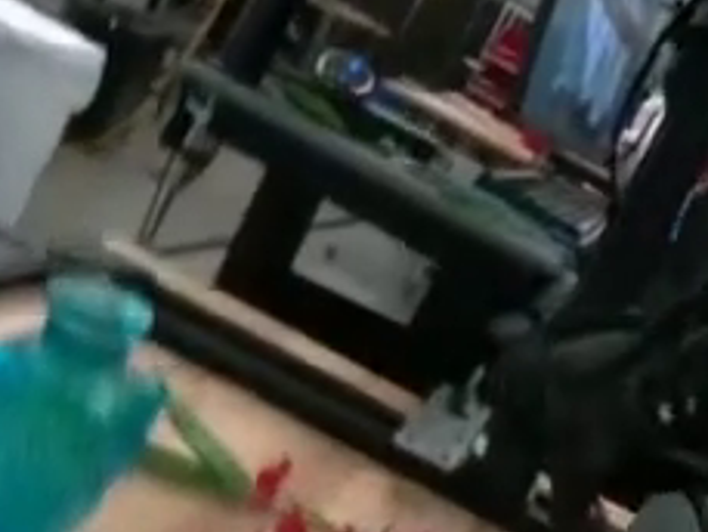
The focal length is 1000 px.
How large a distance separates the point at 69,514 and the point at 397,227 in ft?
2.147

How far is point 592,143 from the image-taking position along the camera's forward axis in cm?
112.4

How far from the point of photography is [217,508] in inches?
23.64

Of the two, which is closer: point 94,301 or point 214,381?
point 94,301

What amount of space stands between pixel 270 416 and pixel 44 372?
0.313m

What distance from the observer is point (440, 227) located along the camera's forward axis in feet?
3.513

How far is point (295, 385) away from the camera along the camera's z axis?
0.780 meters

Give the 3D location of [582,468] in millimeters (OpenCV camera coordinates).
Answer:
(115, 102, 494)

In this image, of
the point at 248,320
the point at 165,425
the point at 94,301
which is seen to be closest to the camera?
the point at 94,301

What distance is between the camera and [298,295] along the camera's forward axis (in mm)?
1653

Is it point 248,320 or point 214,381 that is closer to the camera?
point 214,381

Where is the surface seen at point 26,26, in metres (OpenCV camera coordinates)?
(-0.889, -0.669, 3.236)

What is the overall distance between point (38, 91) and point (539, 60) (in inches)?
98.16

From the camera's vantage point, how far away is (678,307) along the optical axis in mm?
430

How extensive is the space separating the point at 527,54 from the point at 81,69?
2.476 metres

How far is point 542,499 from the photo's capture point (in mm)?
762

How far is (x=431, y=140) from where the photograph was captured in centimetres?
131.6

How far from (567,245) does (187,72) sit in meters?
0.448

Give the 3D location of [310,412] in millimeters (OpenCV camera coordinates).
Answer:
(-29, 109, 766)

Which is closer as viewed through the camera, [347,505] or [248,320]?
[347,505]

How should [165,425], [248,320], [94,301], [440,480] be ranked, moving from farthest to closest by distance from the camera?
[248,320] → [440,480] → [165,425] → [94,301]

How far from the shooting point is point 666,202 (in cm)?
69.1

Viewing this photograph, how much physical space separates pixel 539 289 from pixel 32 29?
98.85 inches
